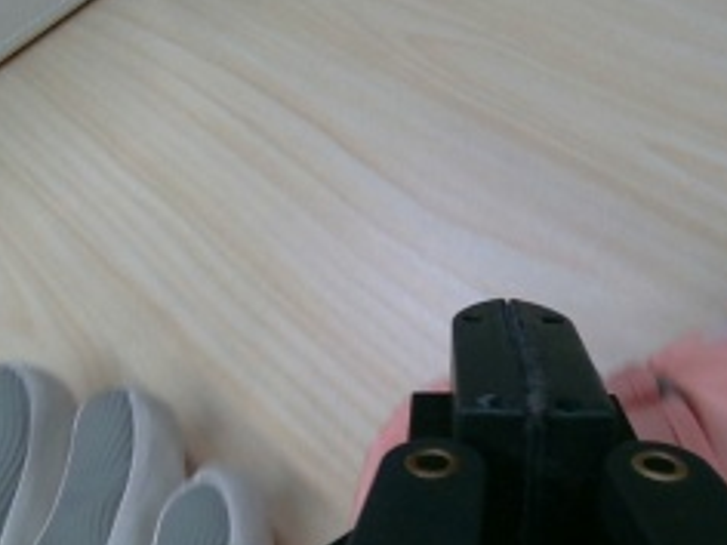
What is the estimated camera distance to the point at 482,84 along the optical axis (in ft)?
0.736

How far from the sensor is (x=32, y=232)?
0.798 ft

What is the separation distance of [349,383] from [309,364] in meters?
0.013

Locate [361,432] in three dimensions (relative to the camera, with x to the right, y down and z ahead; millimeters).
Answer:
(0, 42, 173)

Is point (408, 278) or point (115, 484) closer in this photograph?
point (115, 484)

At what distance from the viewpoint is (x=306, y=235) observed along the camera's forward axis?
0.693 ft

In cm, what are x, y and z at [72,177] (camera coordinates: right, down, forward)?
(-10.2, -3.4, 25.3)

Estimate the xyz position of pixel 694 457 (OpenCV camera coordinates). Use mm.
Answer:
(36, 20, 69)

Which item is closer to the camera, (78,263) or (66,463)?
(66,463)

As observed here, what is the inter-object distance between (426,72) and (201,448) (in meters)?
0.143

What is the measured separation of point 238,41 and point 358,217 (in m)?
0.105

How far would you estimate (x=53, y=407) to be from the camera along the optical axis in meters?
0.171

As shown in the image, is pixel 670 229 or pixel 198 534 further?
pixel 670 229

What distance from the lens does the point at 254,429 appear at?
7.17 inches

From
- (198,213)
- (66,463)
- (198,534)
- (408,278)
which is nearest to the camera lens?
(198,534)

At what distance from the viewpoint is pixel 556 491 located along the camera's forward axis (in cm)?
7.6

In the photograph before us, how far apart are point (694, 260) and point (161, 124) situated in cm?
18.8

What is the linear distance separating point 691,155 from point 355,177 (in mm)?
103

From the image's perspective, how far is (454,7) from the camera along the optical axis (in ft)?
0.813

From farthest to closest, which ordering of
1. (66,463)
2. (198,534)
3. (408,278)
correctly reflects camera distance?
(408,278)
(66,463)
(198,534)

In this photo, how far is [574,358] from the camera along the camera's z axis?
89 mm

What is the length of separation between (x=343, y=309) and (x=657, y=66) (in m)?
0.127

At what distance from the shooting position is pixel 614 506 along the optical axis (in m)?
0.065
